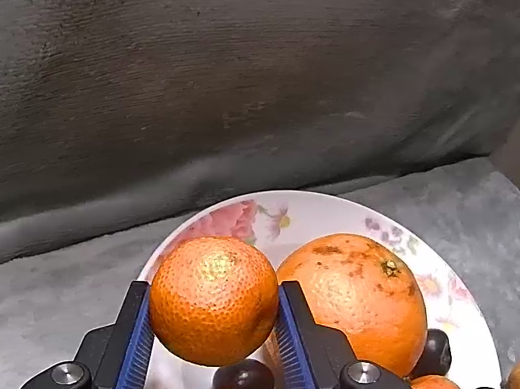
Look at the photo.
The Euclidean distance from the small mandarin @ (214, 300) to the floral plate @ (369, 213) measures 0.150m.
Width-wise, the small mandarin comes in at 0.032m.
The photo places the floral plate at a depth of 0.221m.
